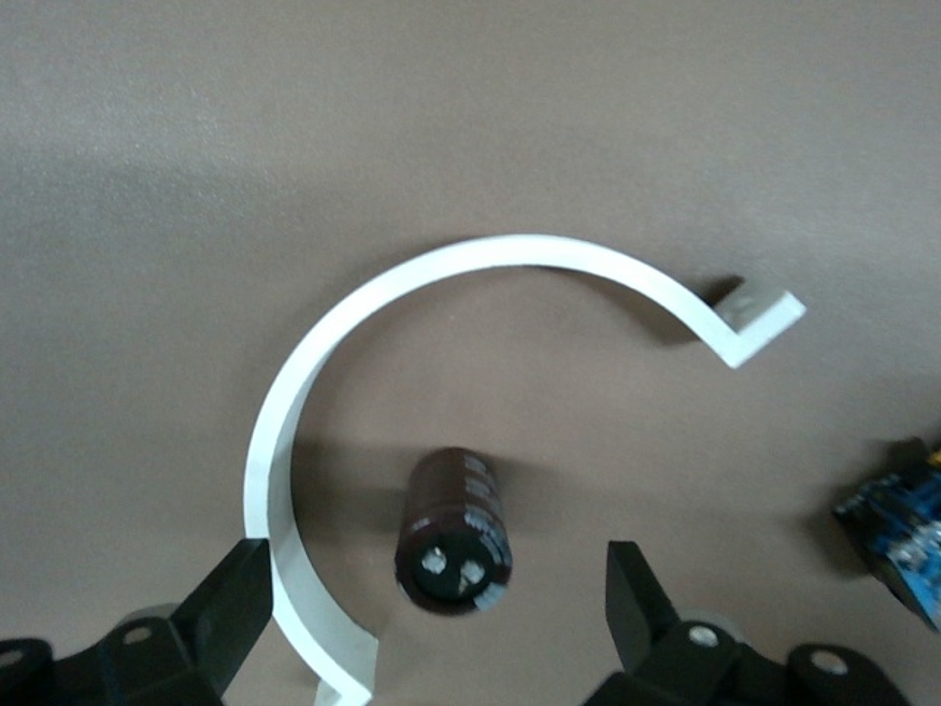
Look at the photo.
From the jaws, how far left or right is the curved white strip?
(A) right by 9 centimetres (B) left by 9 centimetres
A
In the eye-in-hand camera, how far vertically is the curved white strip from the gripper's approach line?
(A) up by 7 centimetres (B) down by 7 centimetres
A
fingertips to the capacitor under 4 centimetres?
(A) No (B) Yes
B
